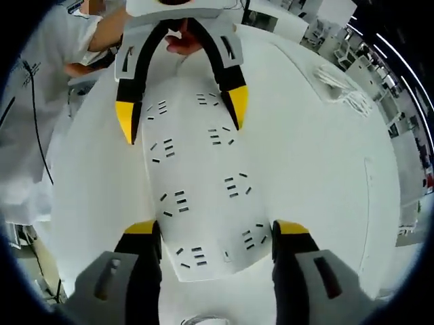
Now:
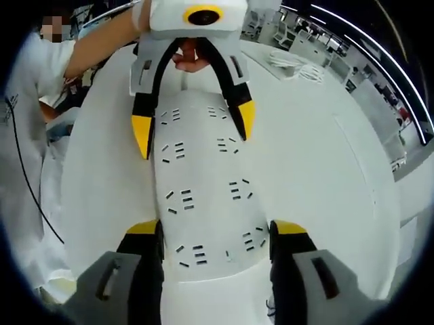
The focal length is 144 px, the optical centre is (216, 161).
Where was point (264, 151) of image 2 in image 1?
[258, 182]
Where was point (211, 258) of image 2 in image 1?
moved
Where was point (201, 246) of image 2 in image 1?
moved
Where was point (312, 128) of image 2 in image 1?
[335, 170]
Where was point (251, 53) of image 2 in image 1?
[297, 60]
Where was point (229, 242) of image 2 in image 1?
moved
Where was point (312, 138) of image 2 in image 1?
[329, 182]
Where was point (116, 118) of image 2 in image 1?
hidden
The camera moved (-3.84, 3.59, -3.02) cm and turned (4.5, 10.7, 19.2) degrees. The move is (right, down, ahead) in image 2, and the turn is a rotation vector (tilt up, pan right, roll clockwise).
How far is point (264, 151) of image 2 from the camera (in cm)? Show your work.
Same point in image 1: (258, 182)
Lens distortion: small
Corrected for the turn = (258, 182) rotated by (-4.5, -10.7, -19.2) degrees = (237, 182)
Parallax in y = 182 − 151 = 31 px
Pixels from centre = 182 − 161 = 21 px
Depth = (focal length × move down − pixels from centre × move ahead) ÷ parallax = (144 × 3.59 − 21 × (-3.02)) ÷ 31 = (516.96 − (-63.42)) ÷ 31 = 580.38 ÷ 31 = 18.7 cm
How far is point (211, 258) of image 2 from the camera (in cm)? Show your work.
Same point in image 1: it moved, so can't triangulate
Depth ≈ 9.2 cm
